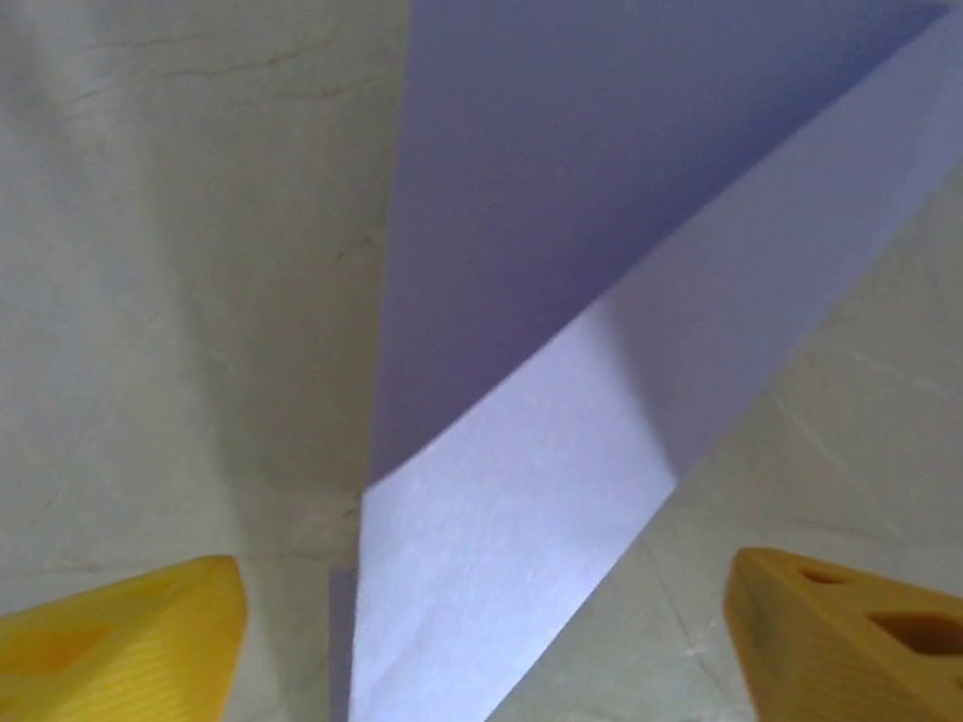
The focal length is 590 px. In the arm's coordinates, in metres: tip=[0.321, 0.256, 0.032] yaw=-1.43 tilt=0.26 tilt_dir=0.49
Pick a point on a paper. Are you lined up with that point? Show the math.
Paper: pixel (733, 151)
Going straight down, the gripper lands at: (492, 530)
Gap right in the image ≈ 0.032 m
Gap up in the image ≈ 0.063 m
Image right, in the arm's axes = (cos(yaw), sin(yaw)) = (cos(-1.43), sin(-1.43)) = (0.140, -0.990)
Image up, in the arm's axes = (-sin(yaw), cos(yaw)) = (0.990, 0.140)
Move = gap right × image right + gap up × image up = 0.032 × (0.140, -0.990) + 0.063 × (0.990, 0.140) = (0.067, -0.023) m
Target = tip + move = (0.321, 0.256) + (0.067, -0.023) = (0.388, 0.233) m
Length of the move = √(0.067² + (-0.023)²) = 0.071 m
Lined up (within 0.02 m)? 0.071 ≥ 0.02, so no
